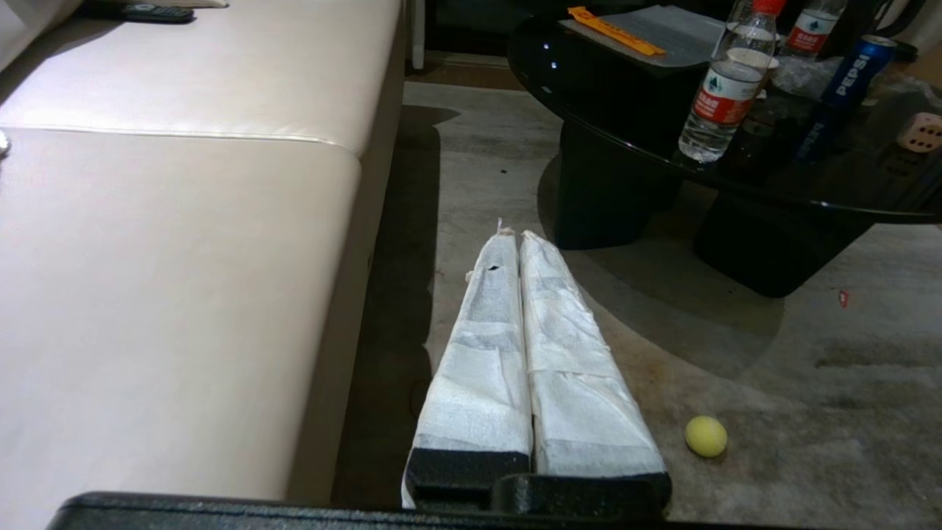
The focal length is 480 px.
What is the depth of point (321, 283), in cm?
45.4
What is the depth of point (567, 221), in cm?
111.2
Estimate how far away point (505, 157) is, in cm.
147.9
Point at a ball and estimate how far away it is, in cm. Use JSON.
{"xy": [706, 436], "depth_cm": 79.5}
